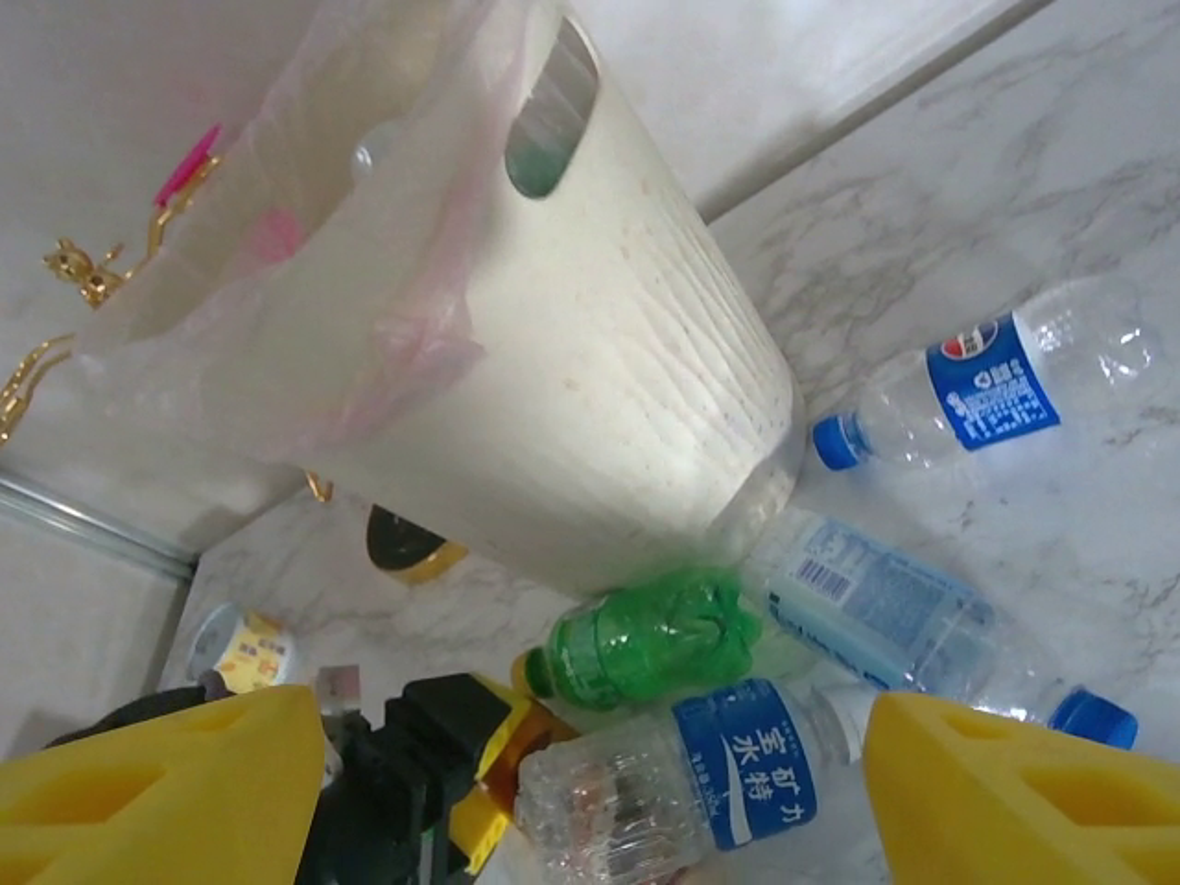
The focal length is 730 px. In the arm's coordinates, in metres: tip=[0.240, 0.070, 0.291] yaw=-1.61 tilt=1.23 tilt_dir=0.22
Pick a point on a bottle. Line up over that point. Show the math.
Bottle: pixel (1072, 354)
Going straight down, the gripper lands: below the picture
Offset right in the picture ≈ 0.096 m
Offset up in the picture ≈ 0.204 m
Picture right, in the arm's axes = (cos(yaw), sin(yaw)) = (cos(-1.61), sin(-1.61)) = (-0.039, -0.999)
Picture up, in the arm's axes = (-sin(yaw), cos(yaw)) = (0.999, -0.039)
Move = offset right × picture right + offset up × picture up = 0.096 × (-0.039, -0.999) + 0.204 × (0.999, -0.039) = (0.200, -0.104) m
New position = tip + move = (0.240, 0.070) + (0.200, -0.104) = (0.440, -0.034) m
Distance to move = √(0.200² + (-0.104)²) = 0.225 m
Lined up before moving (within 0.02 m)? 0.225 ≥ 0.02, so no
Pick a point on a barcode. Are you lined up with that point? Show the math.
Barcode: pixel (817, 576)
Going straight down, the gripper lands: below the picture
Offset right in the picture ≈ -0.034 m
Offset up in the picture ≈ 0.139 m
Picture right, in the arm's axes = (cos(yaw), sin(yaw)) = (cos(-1.61), sin(-1.61)) = (-0.039, -0.999)
Picture up, in the arm's axes = (-sin(yaw), cos(yaw)) = (0.999, -0.039)
Move = offset right × picture right + offset up × picture up = -0.034 × (-0.039, -0.999) + 0.139 × (0.999, -0.039) = (0.140, 0.029) m
New position = tip + move = (0.240, 0.070) + (0.140, 0.029) = (0.380, 0.099) m
Distance to move = √(0.140² + 0.029²) = 0.143 m
Lined up (within 0.02 m)? 0.143 ≥ 0.02, so no
